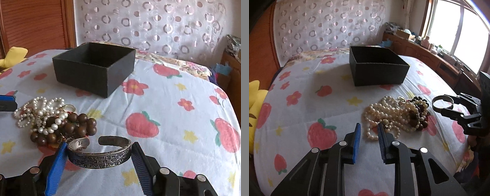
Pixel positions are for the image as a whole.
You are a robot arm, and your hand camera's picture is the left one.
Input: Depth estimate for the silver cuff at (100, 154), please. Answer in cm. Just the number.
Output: 8.5
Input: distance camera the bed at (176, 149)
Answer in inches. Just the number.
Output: 5.9
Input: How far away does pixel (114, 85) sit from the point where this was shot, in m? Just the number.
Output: 0.229
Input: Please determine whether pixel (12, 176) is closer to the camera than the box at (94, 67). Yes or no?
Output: Yes.
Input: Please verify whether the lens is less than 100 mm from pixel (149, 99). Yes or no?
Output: No.
